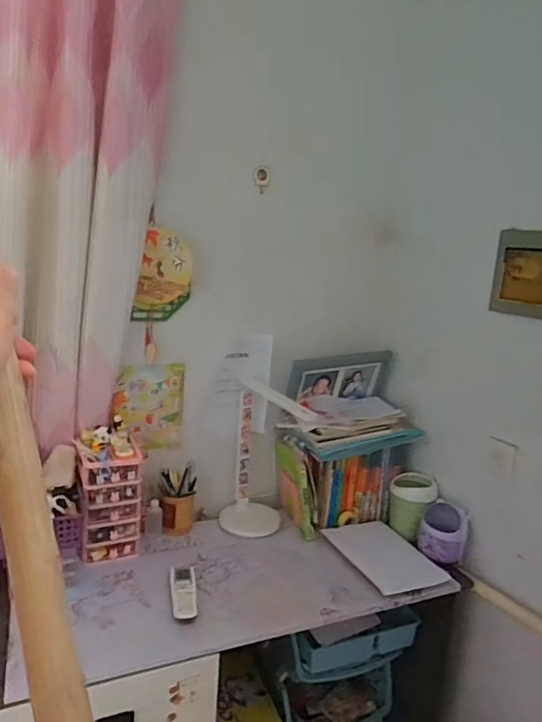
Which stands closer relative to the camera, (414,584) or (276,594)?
(276,594)

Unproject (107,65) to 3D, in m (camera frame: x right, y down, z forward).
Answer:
(-0.346, -0.628, 1.113)

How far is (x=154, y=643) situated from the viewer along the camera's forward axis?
1.033m

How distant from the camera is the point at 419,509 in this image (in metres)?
1.439

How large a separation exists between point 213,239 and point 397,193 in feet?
1.852

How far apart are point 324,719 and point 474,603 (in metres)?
0.539

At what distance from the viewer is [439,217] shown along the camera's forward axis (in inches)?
57.22

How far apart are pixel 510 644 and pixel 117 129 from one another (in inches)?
59.04

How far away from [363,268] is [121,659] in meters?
1.263

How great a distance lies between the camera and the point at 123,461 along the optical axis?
122.2cm

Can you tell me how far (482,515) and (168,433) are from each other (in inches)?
37.30

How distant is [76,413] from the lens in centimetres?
127.4

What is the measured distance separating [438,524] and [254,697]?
0.700 metres

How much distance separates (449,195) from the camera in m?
1.403

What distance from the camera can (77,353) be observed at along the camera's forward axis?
4.035 ft

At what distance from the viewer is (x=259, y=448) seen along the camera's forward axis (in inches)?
60.25

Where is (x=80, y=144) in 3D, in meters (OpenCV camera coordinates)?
(-0.399, -0.454, 1.098)

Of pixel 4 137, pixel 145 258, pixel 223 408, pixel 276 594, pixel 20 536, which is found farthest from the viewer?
pixel 223 408

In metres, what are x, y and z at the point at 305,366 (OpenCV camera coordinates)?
(0.099, 0.015, 1.496)

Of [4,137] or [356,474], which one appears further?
[356,474]

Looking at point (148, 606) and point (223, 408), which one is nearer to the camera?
point (148, 606)

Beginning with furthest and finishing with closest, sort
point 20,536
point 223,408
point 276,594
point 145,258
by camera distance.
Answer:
point 223,408 → point 145,258 → point 276,594 → point 20,536

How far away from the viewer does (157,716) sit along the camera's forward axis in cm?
99.4
